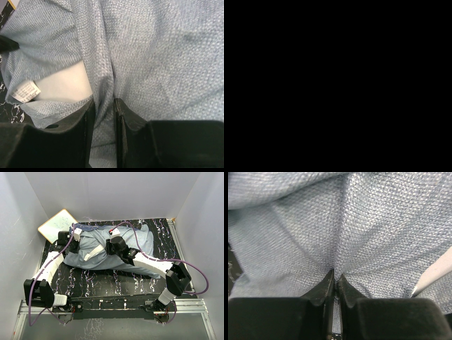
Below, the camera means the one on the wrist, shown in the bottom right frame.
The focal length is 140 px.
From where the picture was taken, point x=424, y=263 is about 141 mm away.
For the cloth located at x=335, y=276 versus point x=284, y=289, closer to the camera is the cloth located at x=335, y=276.
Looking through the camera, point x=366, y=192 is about 111 mm away.
